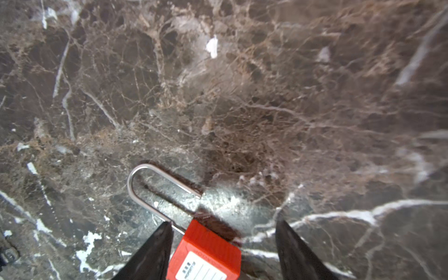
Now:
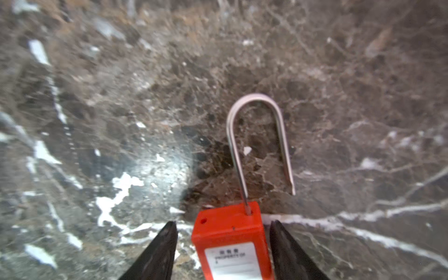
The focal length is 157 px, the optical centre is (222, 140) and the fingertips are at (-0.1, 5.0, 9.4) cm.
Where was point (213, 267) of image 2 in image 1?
out of view
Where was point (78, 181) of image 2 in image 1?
[63, 241]
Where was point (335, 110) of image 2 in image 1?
[199, 169]
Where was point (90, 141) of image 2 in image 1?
[66, 214]
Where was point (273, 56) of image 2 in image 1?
[151, 146]
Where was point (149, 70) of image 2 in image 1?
[88, 166]
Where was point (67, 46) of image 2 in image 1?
[45, 162]
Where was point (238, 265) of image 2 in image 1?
out of view
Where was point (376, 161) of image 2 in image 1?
[240, 197]
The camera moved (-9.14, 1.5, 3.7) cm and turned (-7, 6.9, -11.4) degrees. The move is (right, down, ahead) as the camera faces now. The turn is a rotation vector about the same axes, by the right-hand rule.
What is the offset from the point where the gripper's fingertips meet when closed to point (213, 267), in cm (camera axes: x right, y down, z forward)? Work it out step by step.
Match in image 1: out of view, so can't triangulate
Estimated depth ≈ 8.7 cm
Right of the camera ≈ -0.5 cm
Down from the camera ≈ 6.6 cm
From the fingertips = (right, down, depth) − fingertips = (-0.5, 6.6, 8.7) − (-0.1, 5.0, 9.4) = (-0.4, 1.6, -0.7) cm
Is that point where the fingertips would close? maybe
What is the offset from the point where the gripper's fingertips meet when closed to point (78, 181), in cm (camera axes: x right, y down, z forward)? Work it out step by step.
Match in image 1: (63, 241)
Lens distortion: small
Without the rotation = (63, 241) rotated by (7, -6.9, 11.4) degrees = (14, 191)
Shift in x = 14 − 78 = -64 px
Pixels from centre = 14 − 222 = -208 px
Depth = (focal length × move right − pixels from centre × move ahead) ÷ shift = (157 × (-9.14) − (-208) × 3.7) ÷ (-64) = (-1434.98 − (-769.6)) ÷ (-64) = -665.38 ÷ (-64) = 10.4 cm
Right of the camera ≈ -9.6 cm
Down from the camera ≈ 2.5 cm
From the fingertips = (right, down, depth) − fingertips = (-9.6, 2.5, 10.4) − (-0.1, 5.0, 9.4) = (-9.5, -2.5, 1.0) cm
Is that point where the fingertips would close? no
